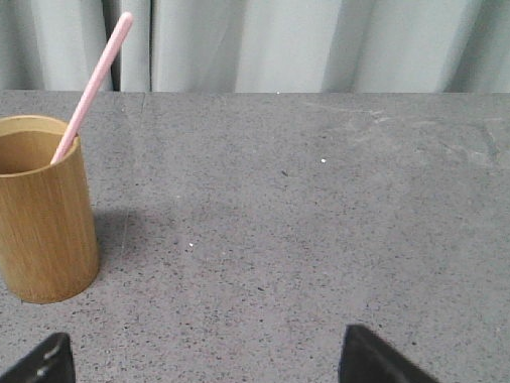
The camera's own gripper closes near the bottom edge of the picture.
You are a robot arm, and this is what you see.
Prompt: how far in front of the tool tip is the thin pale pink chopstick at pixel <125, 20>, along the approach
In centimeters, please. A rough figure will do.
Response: 24 centimeters

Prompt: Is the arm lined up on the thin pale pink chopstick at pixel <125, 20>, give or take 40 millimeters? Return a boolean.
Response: False

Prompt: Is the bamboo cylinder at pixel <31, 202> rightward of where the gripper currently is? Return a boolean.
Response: False

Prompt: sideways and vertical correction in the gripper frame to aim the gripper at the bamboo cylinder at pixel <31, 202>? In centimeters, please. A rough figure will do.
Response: 12 centimeters left, 3 centimeters down

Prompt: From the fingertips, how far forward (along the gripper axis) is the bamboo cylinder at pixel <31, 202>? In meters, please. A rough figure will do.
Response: 0.22 meters

